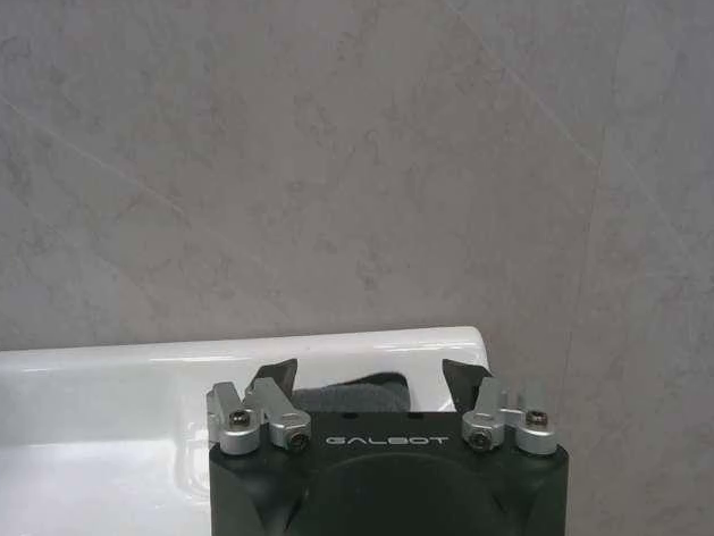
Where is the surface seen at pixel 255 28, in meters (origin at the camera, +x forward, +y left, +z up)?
(0.236, 0.054, 0.128)

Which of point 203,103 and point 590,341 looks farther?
point 590,341

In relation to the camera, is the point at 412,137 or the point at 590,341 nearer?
the point at 412,137

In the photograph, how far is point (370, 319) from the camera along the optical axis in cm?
31.4

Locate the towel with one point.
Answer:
(355, 395)

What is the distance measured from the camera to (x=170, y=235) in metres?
0.28

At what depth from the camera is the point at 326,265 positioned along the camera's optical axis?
0.29m

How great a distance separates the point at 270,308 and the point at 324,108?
0.14 m

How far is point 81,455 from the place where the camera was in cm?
30.4

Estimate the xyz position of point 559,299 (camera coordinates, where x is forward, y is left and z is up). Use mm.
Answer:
(313, -142, -22)

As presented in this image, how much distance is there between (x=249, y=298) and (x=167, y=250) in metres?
0.06

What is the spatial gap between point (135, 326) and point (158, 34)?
0.19m

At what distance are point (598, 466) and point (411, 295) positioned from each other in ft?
0.90

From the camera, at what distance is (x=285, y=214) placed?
27.9cm

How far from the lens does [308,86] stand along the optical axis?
248 mm

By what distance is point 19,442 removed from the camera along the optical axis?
305 mm

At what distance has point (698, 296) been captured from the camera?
0.33m

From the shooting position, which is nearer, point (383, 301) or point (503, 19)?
point (503, 19)
